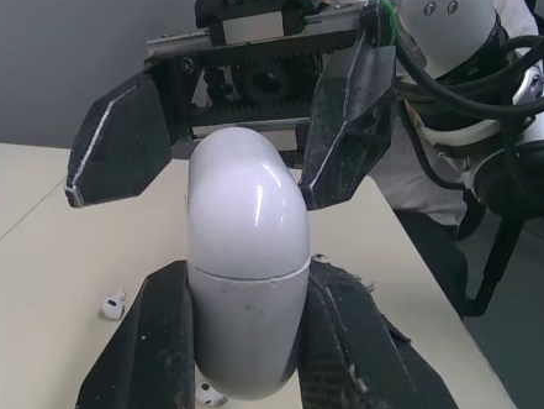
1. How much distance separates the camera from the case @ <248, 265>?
Approximately 7.3 cm.
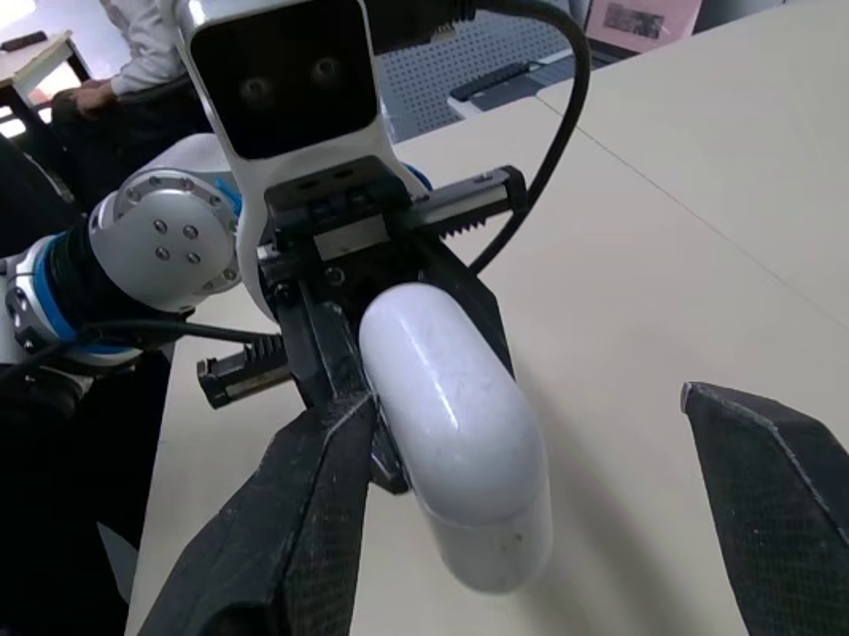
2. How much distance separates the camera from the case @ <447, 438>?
Approximately 8.9 cm.
